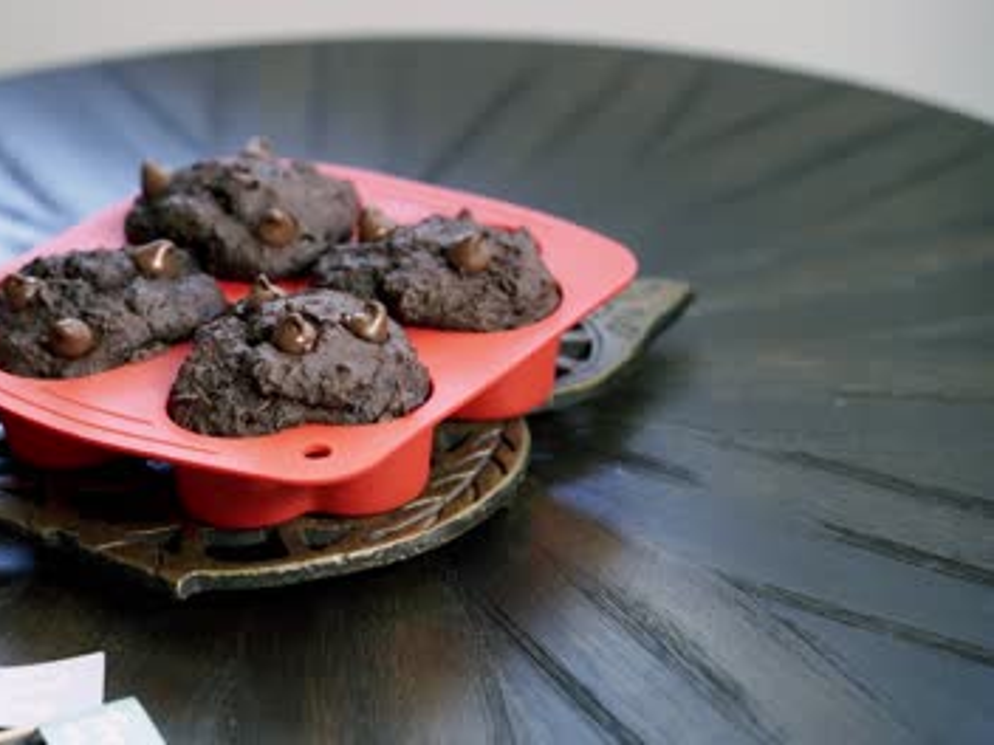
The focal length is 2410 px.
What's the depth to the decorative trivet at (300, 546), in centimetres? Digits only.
67.5
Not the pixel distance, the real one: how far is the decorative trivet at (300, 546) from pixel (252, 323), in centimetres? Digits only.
6.6
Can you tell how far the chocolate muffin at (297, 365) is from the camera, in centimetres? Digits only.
67.0
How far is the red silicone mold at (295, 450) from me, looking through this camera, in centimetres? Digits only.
65.8
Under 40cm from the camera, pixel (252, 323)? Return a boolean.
false
